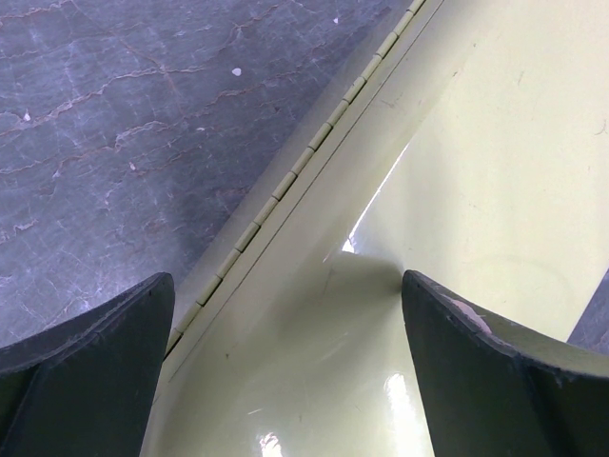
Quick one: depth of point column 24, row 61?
about 28.6 centimetres
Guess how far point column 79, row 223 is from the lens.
about 29.8 centimetres
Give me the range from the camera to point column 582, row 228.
about 18.8 centimetres
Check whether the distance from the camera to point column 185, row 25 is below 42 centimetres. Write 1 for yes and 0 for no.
1
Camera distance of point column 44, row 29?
about 28.9 centimetres
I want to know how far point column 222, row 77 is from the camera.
about 32.4 centimetres
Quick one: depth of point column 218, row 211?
about 32.5 centimetres
